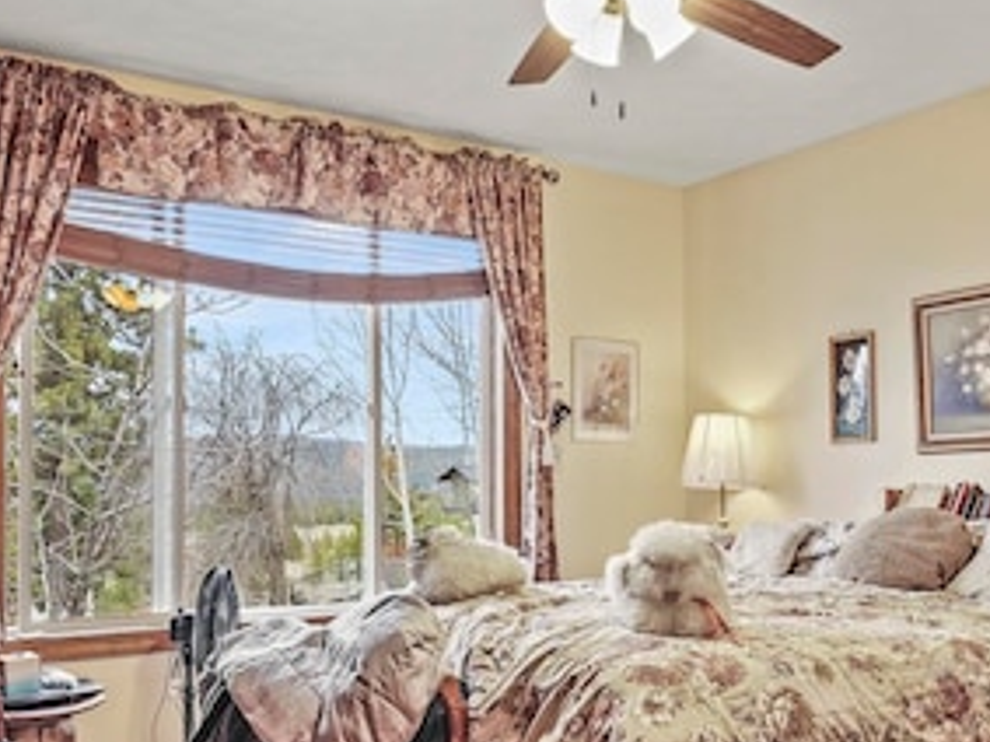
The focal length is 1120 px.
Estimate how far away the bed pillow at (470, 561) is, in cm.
352.7
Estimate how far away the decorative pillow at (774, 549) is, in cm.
468.0
